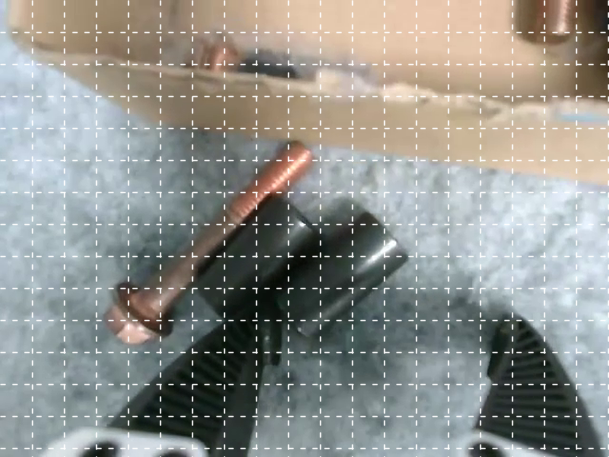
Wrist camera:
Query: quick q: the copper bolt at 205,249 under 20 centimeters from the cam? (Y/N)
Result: Y
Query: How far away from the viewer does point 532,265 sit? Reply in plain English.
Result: Estimated at 11.4 centimeters.
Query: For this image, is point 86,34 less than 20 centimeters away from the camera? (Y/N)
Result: Y
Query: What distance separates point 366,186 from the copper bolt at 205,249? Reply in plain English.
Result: It's about 5.0 centimeters.
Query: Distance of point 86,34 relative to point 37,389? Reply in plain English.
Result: The distance is about 10.8 centimeters.
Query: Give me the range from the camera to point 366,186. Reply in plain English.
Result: Depth: 12.3 centimeters.
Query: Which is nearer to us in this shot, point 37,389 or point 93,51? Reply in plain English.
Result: Point 93,51 is in front.
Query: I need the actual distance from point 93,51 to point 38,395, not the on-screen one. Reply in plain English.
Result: I get 10.6 centimeters.
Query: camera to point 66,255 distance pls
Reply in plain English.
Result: I'd say 13.9 centimeters.
